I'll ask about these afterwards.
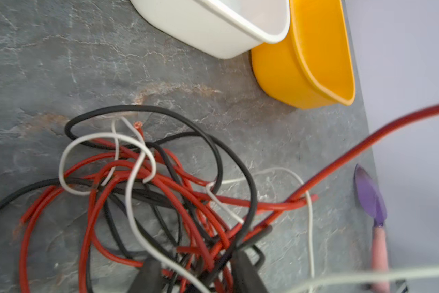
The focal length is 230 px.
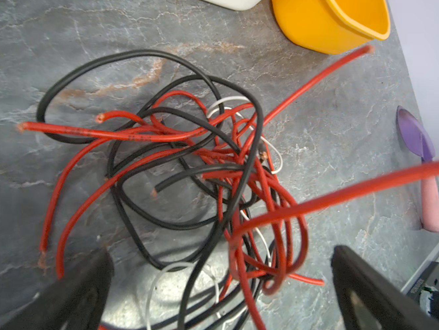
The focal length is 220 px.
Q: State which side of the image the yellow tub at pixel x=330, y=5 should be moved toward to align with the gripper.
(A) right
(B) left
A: (B)
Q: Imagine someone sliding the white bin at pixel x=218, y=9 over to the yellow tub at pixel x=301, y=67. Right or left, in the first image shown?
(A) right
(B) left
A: (A)
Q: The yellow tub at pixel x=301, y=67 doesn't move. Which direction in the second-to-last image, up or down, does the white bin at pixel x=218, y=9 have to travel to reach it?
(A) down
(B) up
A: (A)
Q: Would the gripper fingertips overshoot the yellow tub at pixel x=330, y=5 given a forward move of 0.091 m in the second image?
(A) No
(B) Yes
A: (A)
